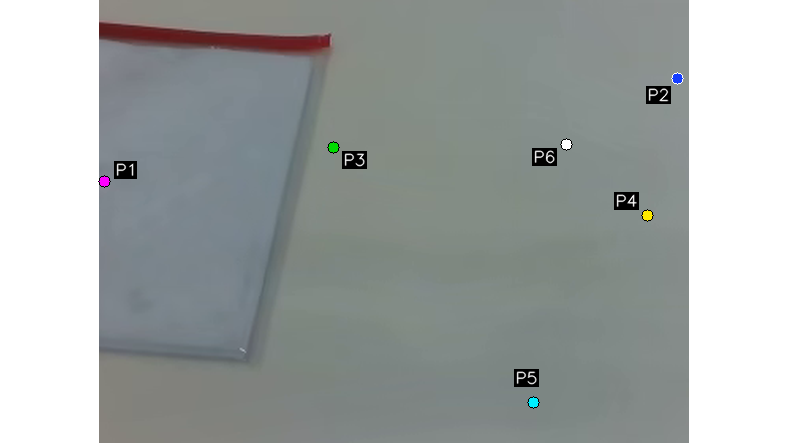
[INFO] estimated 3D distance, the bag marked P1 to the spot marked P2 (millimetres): 335
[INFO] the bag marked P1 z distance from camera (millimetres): 548
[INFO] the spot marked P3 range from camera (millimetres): 554
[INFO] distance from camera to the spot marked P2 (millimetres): 569
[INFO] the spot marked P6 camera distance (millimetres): 545
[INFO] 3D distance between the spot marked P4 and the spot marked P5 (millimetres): 125
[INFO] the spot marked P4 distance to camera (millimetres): 516
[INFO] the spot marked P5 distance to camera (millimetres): 468
